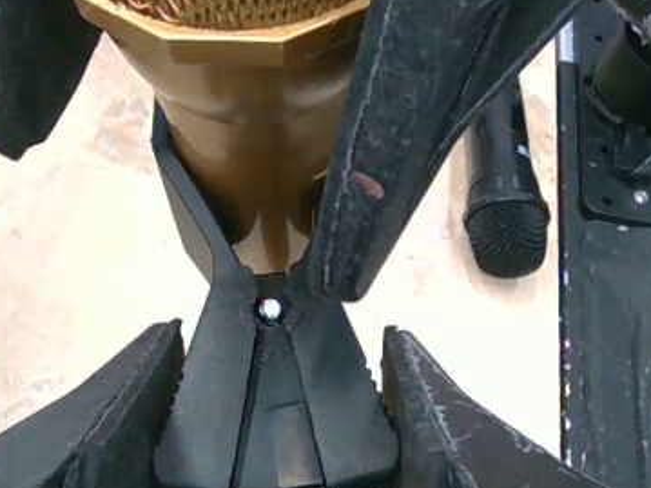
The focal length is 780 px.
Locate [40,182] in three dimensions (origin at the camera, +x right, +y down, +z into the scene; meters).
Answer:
(-0.168, -0.037, 0.459)

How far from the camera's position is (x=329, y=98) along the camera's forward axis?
9.4cm

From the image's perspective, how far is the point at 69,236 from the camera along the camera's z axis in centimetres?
44.6

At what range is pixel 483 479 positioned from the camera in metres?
0.079

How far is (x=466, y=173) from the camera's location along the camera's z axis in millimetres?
502

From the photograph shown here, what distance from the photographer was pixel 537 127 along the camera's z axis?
52.9 centimetres

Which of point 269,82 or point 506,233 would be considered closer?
point 269,82

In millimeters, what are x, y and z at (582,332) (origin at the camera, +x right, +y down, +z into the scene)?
(151, 52, 459)

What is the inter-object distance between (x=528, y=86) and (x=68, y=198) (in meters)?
0.319

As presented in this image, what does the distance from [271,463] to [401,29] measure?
0.067 meters

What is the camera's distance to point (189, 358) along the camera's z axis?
0.123 metres

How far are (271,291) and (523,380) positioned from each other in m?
0.347

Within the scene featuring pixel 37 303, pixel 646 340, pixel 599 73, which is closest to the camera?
pixel 37 303

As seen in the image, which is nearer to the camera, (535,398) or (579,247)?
(535,398)

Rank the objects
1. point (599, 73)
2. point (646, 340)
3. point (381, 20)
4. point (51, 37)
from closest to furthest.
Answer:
point (381, 20)
point (51, 37)
point (646, 340)
point (599, 73)

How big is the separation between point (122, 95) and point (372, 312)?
0.212 m

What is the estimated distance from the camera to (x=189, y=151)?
0.362 feet

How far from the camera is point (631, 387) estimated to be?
17.53 inches

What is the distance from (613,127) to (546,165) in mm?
53

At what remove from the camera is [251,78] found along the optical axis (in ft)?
0.284

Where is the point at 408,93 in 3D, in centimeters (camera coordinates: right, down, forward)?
(0.9, -1.5, 7.9)

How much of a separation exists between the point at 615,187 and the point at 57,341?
1.152 feet

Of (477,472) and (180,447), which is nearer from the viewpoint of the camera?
(477,472)
